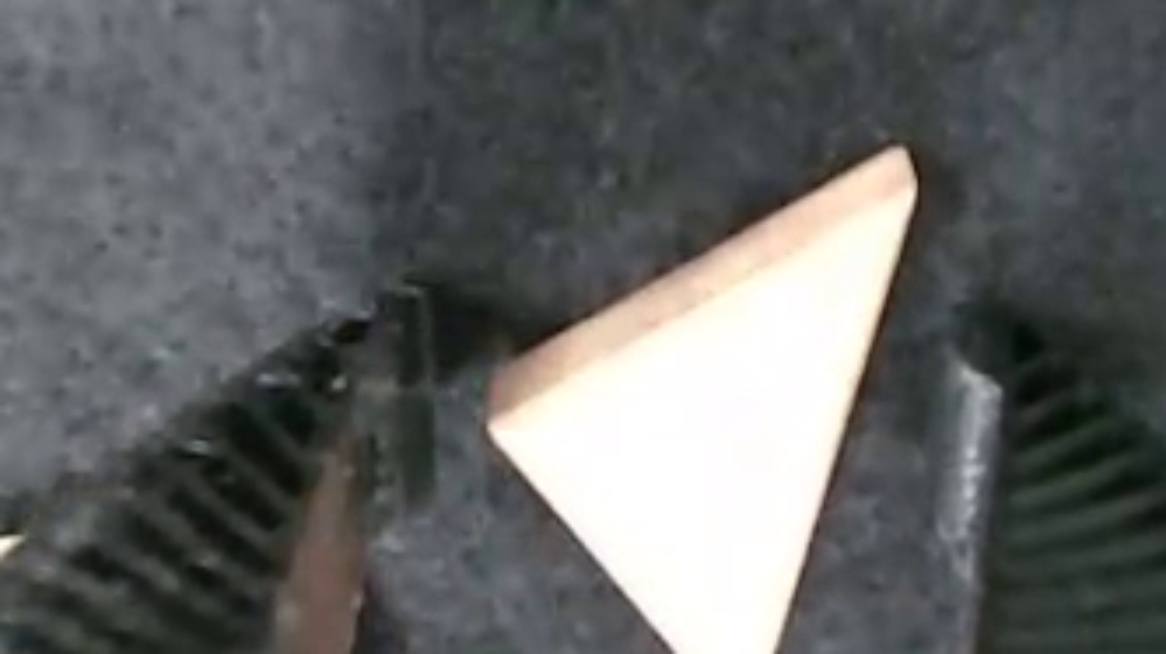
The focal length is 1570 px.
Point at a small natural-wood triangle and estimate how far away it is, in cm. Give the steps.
Position in the image: (723, 417)
Endpoints: (534, 348), (838, 444)
Apparent span = √((838 - 534)² + (444 - 348)²) = 319 px
Physical span ≈ 2.4 cm
Depth = focal length · physical span / apparent span = 1570 · 2.4 / 319 = 11.8 cm
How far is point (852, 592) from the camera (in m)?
0.12
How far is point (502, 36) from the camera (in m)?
0.10
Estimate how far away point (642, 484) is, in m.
0.12
